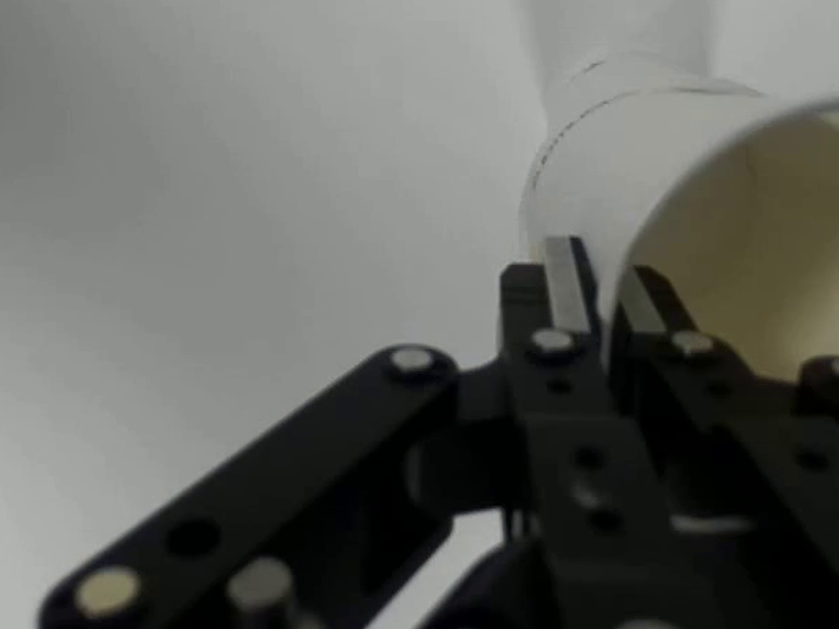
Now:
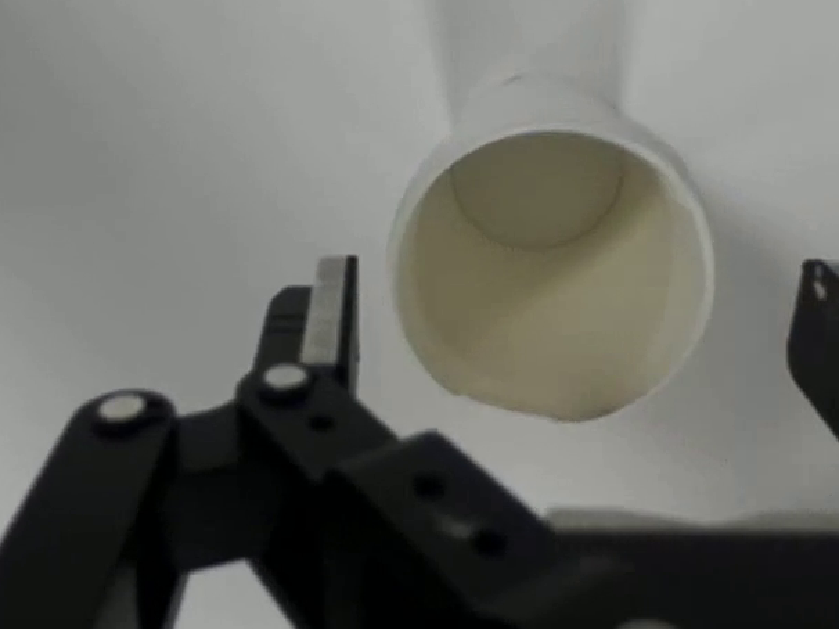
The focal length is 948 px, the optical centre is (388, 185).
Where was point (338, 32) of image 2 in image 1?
[432, 32]
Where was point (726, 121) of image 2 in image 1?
[814, 94]
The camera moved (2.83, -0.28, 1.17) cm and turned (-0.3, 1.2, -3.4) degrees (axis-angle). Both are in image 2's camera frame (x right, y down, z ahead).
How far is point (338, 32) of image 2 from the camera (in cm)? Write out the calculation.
Match in image 1: (432, 32)
Lens distortion: small
With the camera's turn undone = (432, 32) rotated by (0.3, -1.2, 3.4) degrees = (421, 29)
Parallax in x = 421 - 338 = 83 px
Pixels from centre = 421 - 388 = 33 px
Depth = (focal length * move right - pixels from centre * move ahead) / parallax = (948 * 2.83 - 33 * 1.17) / 83 = (2682.84 - 38.61) / 83 = 2644.23 / 83 = 31.9 cm
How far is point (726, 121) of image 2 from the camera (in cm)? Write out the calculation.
Match in image 1: (814, 94)
Lens distortion: small
With the camera's turn undone = (814, 94) rotated by (0.3, -1.2, 3.4) degrees = (795, 114)
Parallax in x = 795 - 726 = 69 px
Pixels from centre = 795 - 388 = 407 px
Depth = (focal length * move right - pixels from centre * move ahead) / parallax = (948 * 2.83 - 407 * 1.17) / 69 = (2682.84 - 476.19) / 69 = 2206.65 / 69 = 32.0 cm
